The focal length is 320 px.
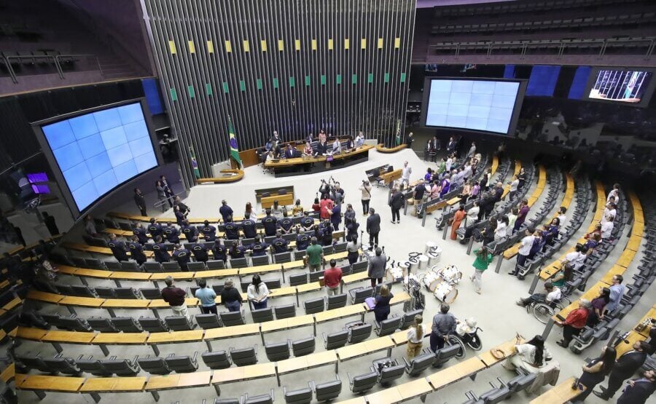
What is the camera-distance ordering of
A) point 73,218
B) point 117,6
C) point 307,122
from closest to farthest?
point 73,218 → point 117,6 → point 307,122

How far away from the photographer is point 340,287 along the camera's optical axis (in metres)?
7.50

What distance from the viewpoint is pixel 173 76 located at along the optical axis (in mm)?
13094

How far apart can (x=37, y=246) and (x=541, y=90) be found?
18.0 meters

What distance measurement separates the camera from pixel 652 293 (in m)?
7.29

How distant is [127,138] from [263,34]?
8.39 m

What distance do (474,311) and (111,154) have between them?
34.7ft

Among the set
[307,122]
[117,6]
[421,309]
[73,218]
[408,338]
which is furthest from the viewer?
[307,122]

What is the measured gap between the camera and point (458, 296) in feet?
24.3

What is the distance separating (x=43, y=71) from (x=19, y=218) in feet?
17.5

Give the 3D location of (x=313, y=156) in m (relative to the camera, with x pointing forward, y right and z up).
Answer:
(14.66, -0.66, 2.09)

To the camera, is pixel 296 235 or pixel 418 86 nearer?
pixel 296 235

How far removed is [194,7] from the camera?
1311 centimetres

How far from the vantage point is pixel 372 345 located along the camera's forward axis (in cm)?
560

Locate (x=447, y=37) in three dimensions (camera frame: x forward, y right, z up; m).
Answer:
(17.36, 6.51, 9.00)

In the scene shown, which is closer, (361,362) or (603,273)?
(361,362)

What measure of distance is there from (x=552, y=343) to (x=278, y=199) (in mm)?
9568

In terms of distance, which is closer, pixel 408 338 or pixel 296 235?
pixel 408 338

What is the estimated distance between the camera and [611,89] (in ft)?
38.0

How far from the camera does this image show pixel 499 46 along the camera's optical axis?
15.0m

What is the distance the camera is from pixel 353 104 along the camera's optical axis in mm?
17703

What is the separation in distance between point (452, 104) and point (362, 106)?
4.72 metres

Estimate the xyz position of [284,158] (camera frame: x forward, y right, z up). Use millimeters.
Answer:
(14484, -1978, 1994)
